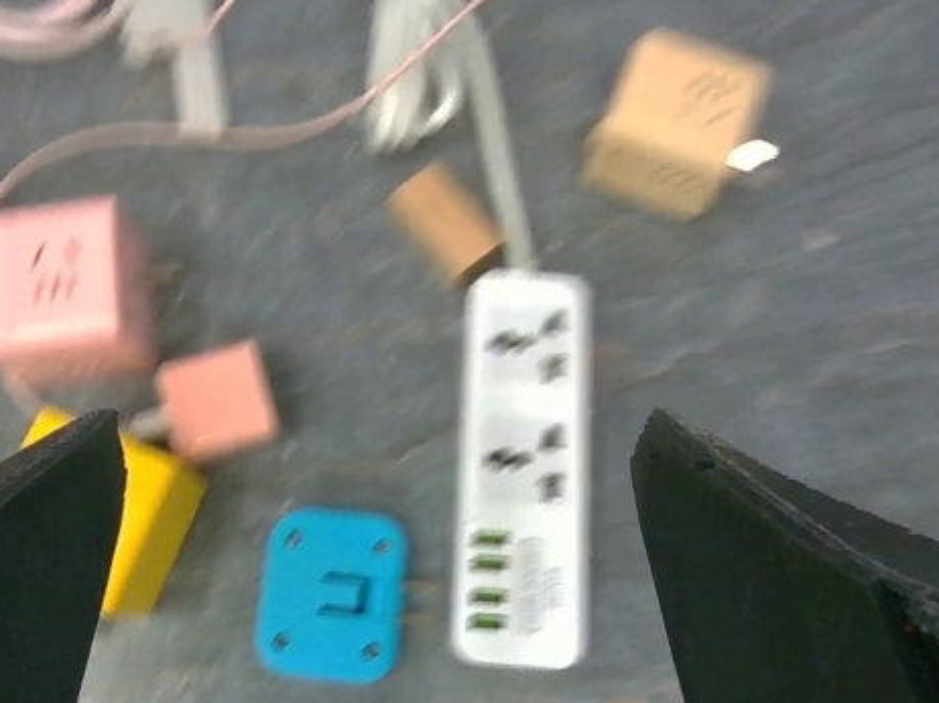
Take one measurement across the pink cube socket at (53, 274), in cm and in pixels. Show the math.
True span ≈ 7.5 cm
Edge pixels: (45, 205), (68, 383)
Apparent span = √((68 - 45)² + (383 - 205)²) = 179 px
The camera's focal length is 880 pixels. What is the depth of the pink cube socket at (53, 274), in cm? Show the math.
Depth = focal length · true span / apparent span = 880 · 7.5 / 179 = 36.9 cm
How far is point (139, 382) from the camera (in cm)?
39.6
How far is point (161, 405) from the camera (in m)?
0.392
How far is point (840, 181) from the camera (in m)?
0.427
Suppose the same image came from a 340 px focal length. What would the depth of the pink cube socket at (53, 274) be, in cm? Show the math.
Depth = focal length · true span / apparent span = 340 · 7.5 / 179 = 14.2 cm
